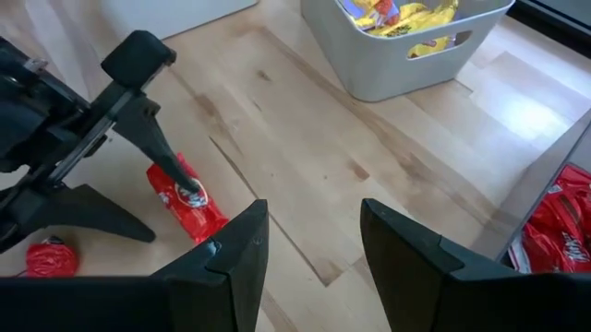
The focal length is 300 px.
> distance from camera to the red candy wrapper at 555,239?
approx. 19.6cm
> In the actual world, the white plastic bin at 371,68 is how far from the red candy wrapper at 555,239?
approx. 17.6cm
